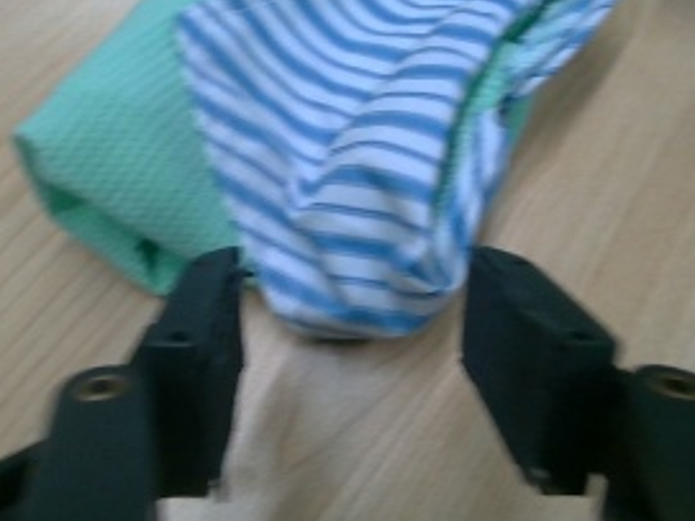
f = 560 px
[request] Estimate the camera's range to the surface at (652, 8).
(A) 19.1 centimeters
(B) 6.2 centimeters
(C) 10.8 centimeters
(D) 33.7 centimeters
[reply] A
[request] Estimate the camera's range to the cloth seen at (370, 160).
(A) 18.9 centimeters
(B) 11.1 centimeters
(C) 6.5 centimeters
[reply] B
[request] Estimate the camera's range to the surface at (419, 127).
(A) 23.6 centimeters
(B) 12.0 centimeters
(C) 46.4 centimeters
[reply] B
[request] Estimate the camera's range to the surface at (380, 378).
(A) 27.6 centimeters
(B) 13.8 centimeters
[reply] B
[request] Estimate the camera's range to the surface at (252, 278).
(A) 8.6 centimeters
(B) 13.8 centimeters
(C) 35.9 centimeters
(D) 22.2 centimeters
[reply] B
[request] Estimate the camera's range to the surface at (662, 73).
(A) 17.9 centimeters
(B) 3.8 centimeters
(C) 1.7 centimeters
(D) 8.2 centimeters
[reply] A
